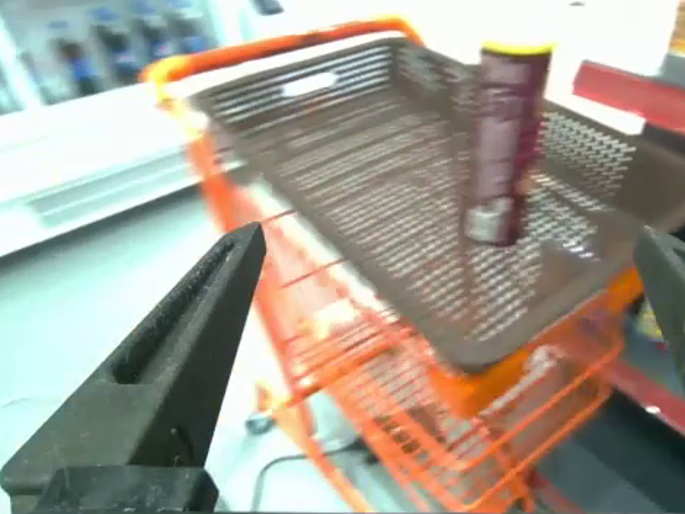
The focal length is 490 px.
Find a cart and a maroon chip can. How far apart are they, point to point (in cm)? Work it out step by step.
Cart: at (384, 297), depth ≈ 37.6 cm
Maroon chip can: at (514, 66), depth ≈ 36.8 cm
Gap across the image ≈ 20.2 cm
Depth gap = 37.6 − 36.8 = 0.8 cm
Total distance = √(gap across the image² + depth gap²) = √(20.2² + 0.8²) = 20.2 cm
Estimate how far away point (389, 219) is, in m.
0.528
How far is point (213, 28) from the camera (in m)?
1.453
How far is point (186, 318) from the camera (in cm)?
9.4
